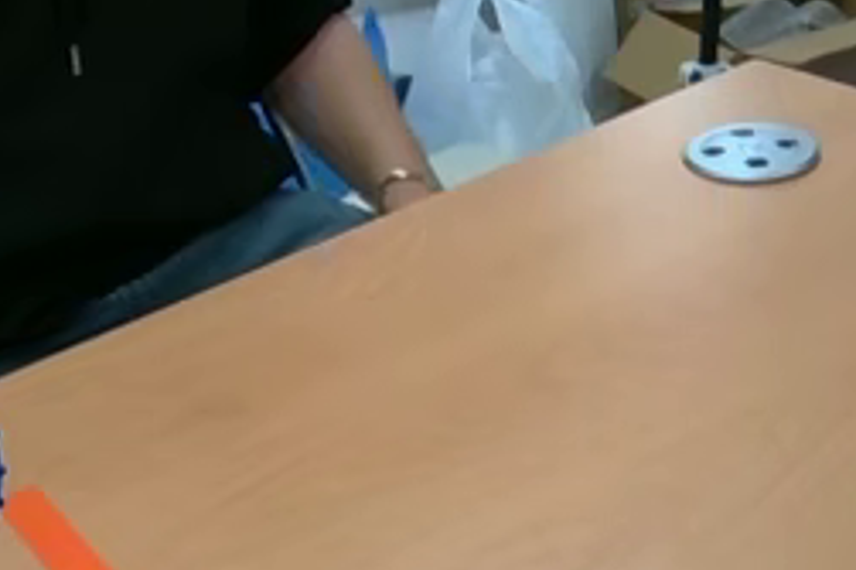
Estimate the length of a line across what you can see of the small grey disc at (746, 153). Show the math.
Physical size ≈ 7.6 cm
Edges: (687, 153), (820, 153)
Size in the image = 820 - 687 = 133 px
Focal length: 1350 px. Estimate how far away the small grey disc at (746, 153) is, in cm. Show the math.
Distance from the camera = focal length * physical size / size in the image = 1350 * 7.6 / 133 = 77.1 cm
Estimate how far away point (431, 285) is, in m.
0.710
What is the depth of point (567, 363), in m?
0.632
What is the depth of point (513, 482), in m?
0.561
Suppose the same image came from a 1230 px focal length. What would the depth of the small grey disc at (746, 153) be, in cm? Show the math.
Distance from the camera = focal length * physical size / size in the image = 1230 * 7.6 / 133 = 70.3 cm
